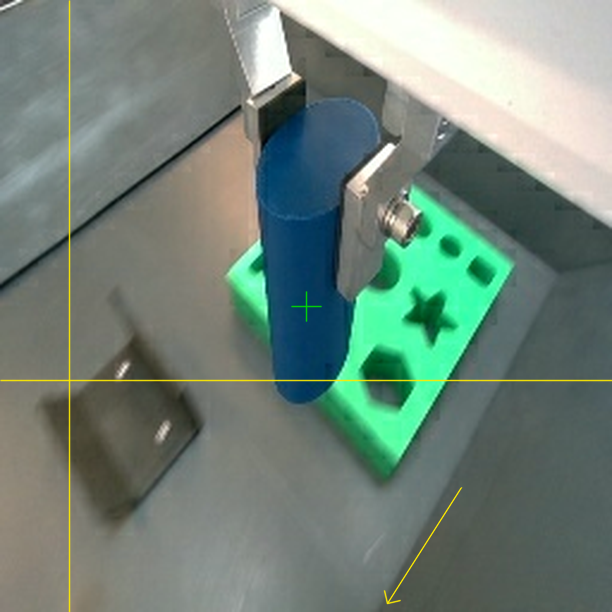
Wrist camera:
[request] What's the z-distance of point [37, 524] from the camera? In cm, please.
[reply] 35.2 cm from the camera.
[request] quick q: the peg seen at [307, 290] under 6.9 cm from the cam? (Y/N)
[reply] N
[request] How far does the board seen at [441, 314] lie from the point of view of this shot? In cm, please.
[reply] That's 40.5 cm.
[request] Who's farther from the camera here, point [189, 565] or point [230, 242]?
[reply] My answer is point [230, 242].
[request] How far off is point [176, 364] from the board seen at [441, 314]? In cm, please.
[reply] roughly 29.8 cm
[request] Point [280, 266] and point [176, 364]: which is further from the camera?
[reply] Farther: point [176, 364]
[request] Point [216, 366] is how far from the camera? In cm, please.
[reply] The camera is 42.2 cm from point [216, 366].
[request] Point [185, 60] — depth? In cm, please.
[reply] Roughly 56.6 cm.
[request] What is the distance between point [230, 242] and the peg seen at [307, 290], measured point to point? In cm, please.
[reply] approx 38.5 cm
